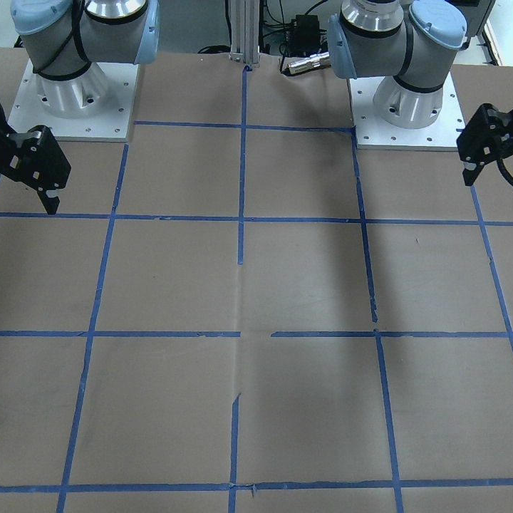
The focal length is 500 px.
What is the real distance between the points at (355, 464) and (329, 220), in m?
0.449
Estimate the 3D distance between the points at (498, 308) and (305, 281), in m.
0.353
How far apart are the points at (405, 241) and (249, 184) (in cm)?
32.9
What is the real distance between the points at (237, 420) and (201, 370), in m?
0.100
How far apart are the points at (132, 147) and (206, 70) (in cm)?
28.3
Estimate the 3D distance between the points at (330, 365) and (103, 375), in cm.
37.2
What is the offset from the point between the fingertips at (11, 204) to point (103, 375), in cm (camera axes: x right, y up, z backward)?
0.5, -24.6, -26.9
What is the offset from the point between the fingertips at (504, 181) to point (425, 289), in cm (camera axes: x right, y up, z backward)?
0.8, -14.5, -33.5
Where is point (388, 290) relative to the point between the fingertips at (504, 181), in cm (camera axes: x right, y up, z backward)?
-6.1, -14.6, -33.2
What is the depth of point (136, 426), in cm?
77.2
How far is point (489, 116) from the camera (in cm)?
48.1
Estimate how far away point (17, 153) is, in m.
0.461
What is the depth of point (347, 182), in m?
1.031
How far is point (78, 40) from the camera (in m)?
0.917
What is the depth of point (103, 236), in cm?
94.2
